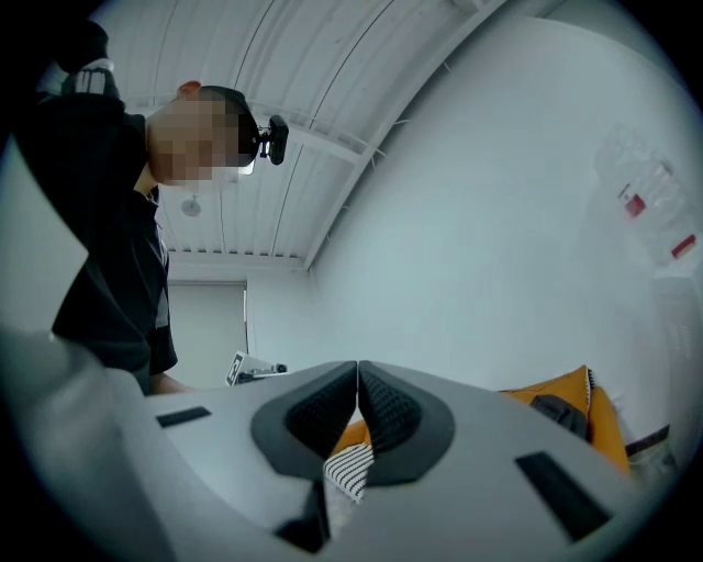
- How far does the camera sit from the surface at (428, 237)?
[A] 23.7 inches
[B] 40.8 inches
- B
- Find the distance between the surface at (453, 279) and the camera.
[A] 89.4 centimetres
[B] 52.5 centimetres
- A
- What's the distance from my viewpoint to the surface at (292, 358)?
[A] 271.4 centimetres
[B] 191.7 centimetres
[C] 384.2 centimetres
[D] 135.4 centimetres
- B
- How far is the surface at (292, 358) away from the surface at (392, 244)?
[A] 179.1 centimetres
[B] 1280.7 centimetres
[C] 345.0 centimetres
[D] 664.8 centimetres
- A
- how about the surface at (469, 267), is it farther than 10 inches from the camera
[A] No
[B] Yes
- B
